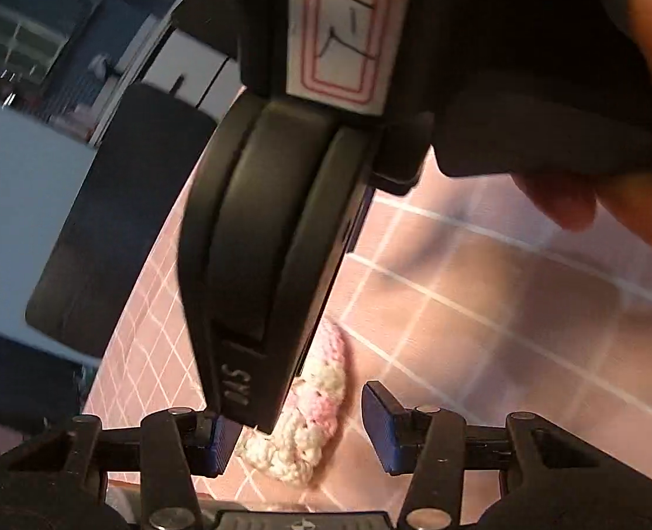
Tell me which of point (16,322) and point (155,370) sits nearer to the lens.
point (155,370)

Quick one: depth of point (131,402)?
0.373 m

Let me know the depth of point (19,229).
1.445 m

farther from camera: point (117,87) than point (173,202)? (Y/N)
Y

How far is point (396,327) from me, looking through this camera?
0.189 m

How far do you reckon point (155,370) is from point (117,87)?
1.890 m

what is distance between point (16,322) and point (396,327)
1.922 m

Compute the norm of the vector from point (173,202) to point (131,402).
0.299 m

